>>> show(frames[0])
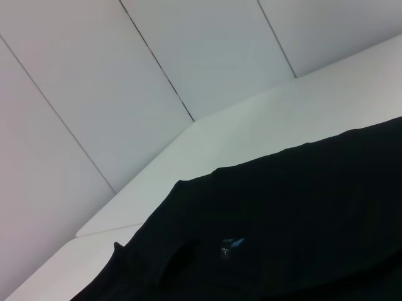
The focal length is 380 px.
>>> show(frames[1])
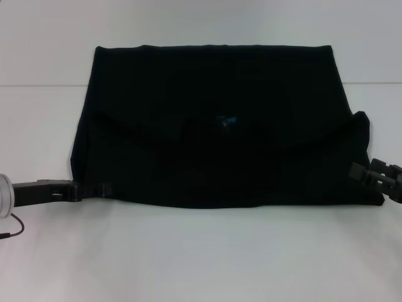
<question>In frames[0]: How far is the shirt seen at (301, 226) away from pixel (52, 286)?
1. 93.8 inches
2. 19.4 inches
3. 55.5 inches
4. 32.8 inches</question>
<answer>2. 19.4 inches</answer>
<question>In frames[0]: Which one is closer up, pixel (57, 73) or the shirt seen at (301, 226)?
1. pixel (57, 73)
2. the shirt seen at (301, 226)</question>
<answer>2. the shirt seen at (301, 226)</answer>
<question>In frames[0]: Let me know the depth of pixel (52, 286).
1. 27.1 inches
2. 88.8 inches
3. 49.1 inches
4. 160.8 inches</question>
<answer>1. 27.1 inches</answer>
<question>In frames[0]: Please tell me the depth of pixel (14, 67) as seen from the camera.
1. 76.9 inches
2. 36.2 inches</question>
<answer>2. 36.2 inches</answer>
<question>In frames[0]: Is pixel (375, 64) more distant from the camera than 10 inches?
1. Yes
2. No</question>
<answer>1. Yes</answer>
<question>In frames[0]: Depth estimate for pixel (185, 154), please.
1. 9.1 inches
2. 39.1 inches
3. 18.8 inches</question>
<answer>2. 39.1 inches</answer>
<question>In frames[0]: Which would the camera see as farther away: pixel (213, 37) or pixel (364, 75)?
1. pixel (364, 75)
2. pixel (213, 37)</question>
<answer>2. pixel (213, 37)</answer>
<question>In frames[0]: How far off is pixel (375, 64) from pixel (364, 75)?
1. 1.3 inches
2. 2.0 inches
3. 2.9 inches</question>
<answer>2. 2.0 inches</answer>
